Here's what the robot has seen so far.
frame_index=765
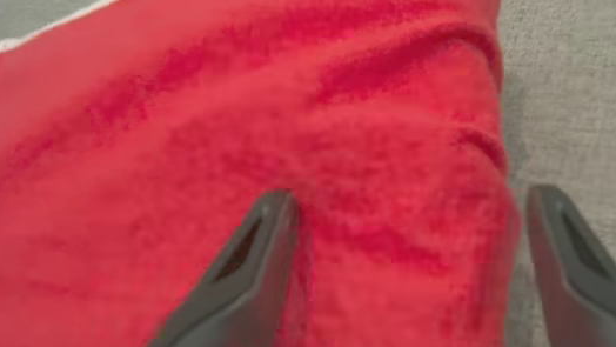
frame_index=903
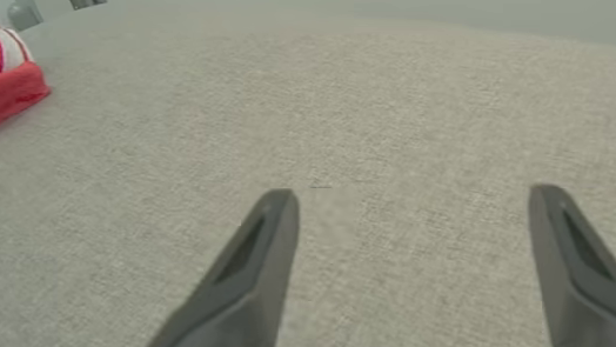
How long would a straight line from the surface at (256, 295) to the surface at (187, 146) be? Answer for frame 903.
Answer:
9.6in.
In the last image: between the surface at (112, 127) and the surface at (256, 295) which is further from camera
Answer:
The surface at (112, 127).
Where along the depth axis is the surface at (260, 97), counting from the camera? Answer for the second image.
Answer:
13.9in.
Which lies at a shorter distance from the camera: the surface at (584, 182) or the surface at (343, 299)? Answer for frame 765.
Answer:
The surface at (343, 299).
